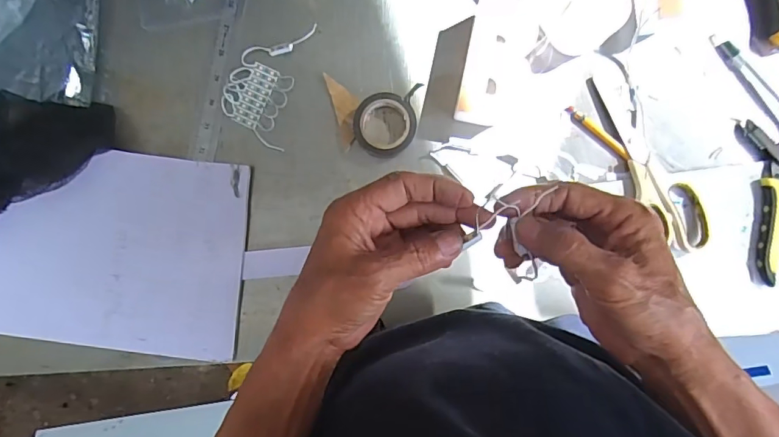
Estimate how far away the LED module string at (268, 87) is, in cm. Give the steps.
Opposite edges: (315, 22), (280, 151)
Real size ≈ 13.3 cm
Size in the image = √((315 - 280)² + (151 - 22)²) = 134 px
Focal length ≈ 480 px
Distance = focal length · real size / size in the image = 480 · 13.3 / 134 = 47.6 cm
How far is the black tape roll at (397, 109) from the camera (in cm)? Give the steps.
Opposite edges: (387, 91), (387, 158)
Real size ≈ 6.4 cm
Size in the image = 158 - 91 = 67 px
Distance = focal length · real size / size in the image = 480 · 6.4 / 67 = 45.9 cm
